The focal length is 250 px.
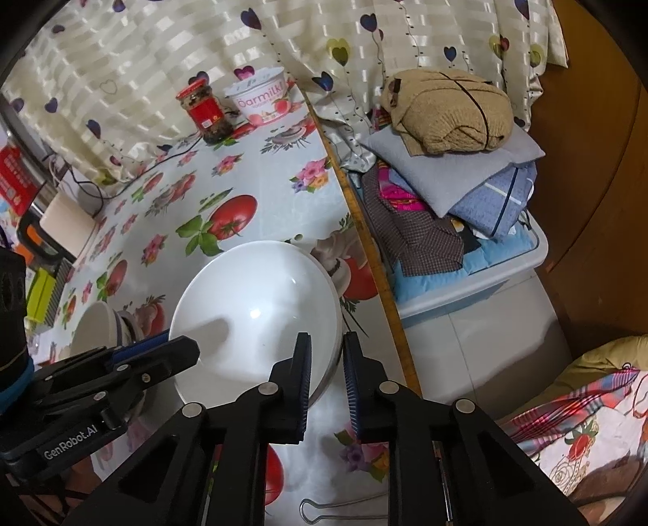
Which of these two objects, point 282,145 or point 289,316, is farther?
point 282,145

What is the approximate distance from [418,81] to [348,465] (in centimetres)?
59.3

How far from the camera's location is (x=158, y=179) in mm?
432

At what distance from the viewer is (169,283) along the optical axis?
247 millimetres

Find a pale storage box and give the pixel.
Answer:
[478, 291]

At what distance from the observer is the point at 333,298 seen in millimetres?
120

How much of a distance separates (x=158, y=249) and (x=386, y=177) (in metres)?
0.479

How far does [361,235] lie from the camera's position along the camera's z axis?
0.640 ft

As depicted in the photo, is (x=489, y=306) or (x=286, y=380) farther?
(x=489, y=306)

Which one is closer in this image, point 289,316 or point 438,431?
point 438,431

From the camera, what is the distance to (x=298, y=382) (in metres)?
0.083

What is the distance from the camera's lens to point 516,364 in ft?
2.056

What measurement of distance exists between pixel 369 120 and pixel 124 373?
2.137 feet

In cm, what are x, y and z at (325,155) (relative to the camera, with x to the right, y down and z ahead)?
(0.3, -13.6, 26.0)

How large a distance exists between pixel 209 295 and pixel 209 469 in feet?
0.403

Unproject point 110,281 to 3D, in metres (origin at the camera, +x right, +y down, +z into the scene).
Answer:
(-0.358, 0.009, 0.306)

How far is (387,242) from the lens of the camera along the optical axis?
512mm

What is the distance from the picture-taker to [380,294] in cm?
16.9
